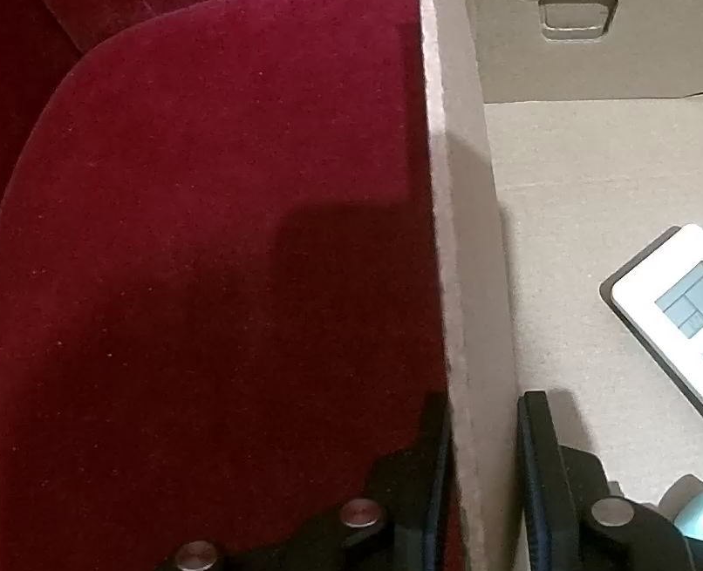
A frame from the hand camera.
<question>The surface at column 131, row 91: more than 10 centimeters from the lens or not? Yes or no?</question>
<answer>Yes</answer>
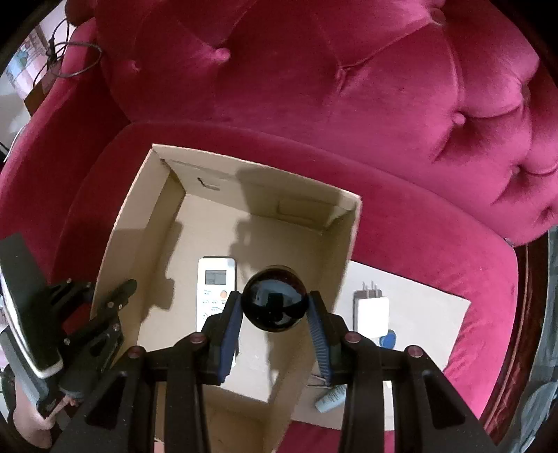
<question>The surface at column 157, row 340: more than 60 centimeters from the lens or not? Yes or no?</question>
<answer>No</answer>
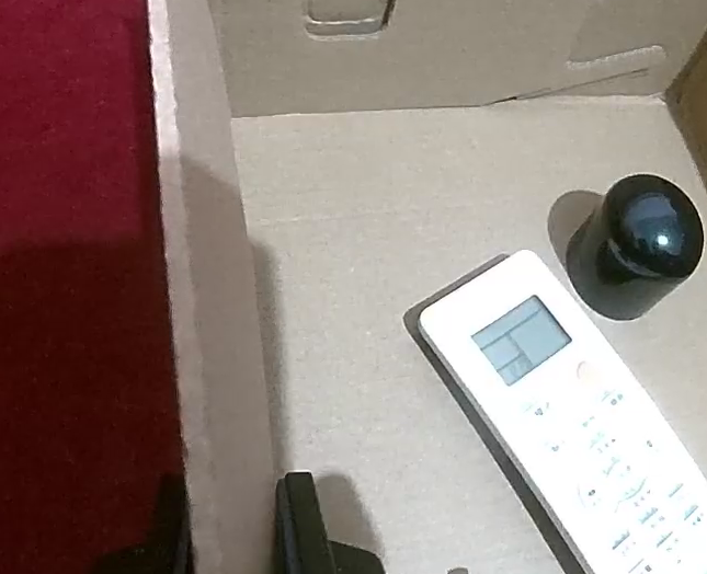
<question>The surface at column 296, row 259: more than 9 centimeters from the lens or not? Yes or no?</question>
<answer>Yes</answer>
